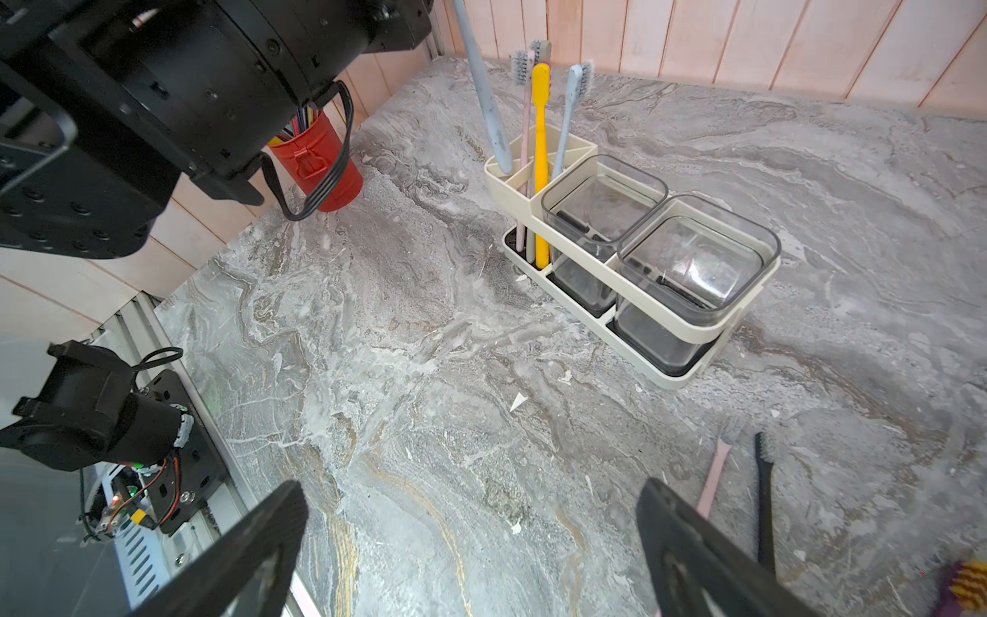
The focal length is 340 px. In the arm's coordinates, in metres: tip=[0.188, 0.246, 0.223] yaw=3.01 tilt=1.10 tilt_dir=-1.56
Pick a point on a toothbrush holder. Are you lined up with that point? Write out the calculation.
Toothbrush holder: pixel (710, 333)
Where the gripper would land, going straight down: (550, 544)
Error right in the image ≈ 0.122 m
Error up in the image ≈ 0.100 m
Image right, in the arm's axes = (cos(yaw), sin(yaw)) = (cos(3.01), sin(3.01)) = (-0.991, 0.131)
Image up, in the arm's axes = (-sin(yaw), cos(yaw)) = (-0.131, -0.991)
Move = error right · image right + error up · image up = 0.122 · (-0.991, 0.131) + 0.100 · (-0.131, -0.991) = (-0.134, -0.083) m
New position = tip + move = (0.188, 0.246) + (-0.134, -0.083) = (0.054, 0.163) m
Length of the move = √((-0.134)² + (-0.083)²) = 0.158 m
Lined up (within 0.02 m)? 0.158 ≥ 0.02, so no
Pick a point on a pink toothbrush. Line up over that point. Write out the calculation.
Pink toothbrush: pixel (713, 481)
Where the gripper would land, going straight down: (550, 544)
Error right in the image ≈ 0.124 m
Error up in the image ≈ 0.036 m
Image right, in the arm's axes = (cos(yaw), sin(yaw)) = (cos(3.01), sin(3.01)) = (-0.991, 0.131)
Image up, in the arm's axes = (-sin(yaw), cos(yaw)) = (-0.131, -0.991)
Move = error right · image right + error up · image up = 0.124 · (-0.991, 0.131) + 0.036 · (-0.131, -0.991) = (-0.128, -0.019) m
New position = tip + move = (0.188, 0.246) + (-0.128, -0.019) = (0.060, 0.227) m
Length of the move = √((-0.128)² + (-0.019)²) = 0.129 m
Lined up before moving (within 0.02 m)? 0.129 ≥ 0.02, so no
